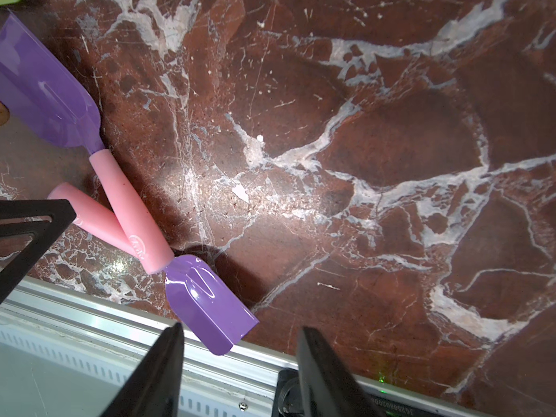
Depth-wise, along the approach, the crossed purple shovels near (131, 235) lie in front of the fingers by 11.1 cm.
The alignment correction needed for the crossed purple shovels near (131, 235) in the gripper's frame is 8.7 cm to the left and 4.0 cm down.
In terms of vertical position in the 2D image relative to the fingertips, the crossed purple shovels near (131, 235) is further up.
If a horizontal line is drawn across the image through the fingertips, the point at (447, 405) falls below it.
